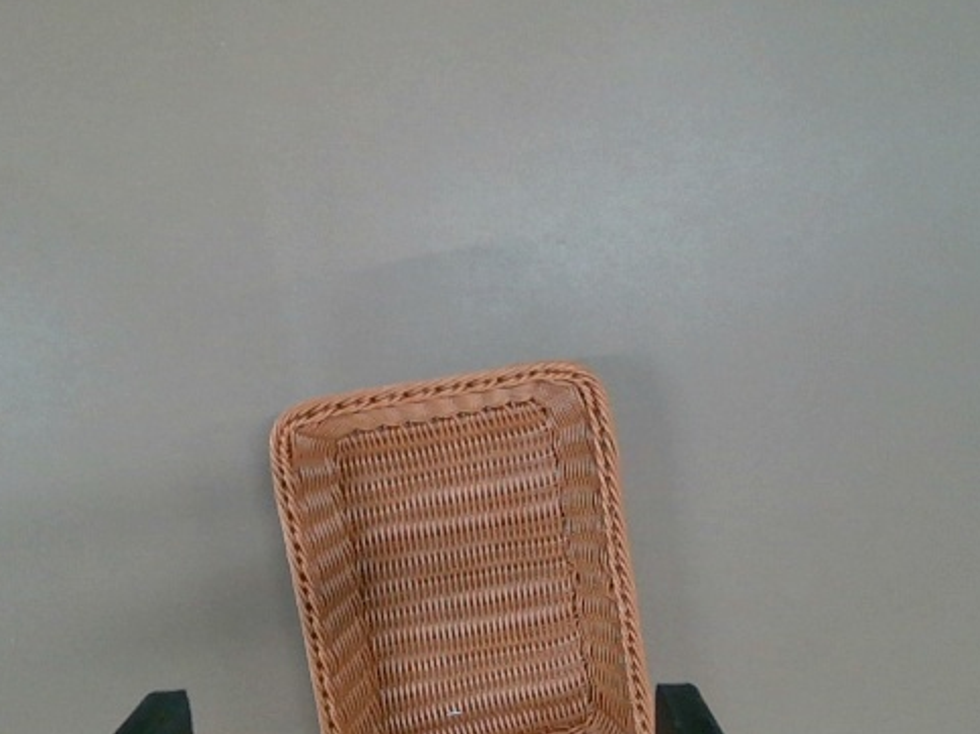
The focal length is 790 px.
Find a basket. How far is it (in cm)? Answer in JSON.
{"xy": [453, 503], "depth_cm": 61.9}
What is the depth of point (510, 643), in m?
0.631
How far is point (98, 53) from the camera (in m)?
0.587
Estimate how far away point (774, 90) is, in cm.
58.9
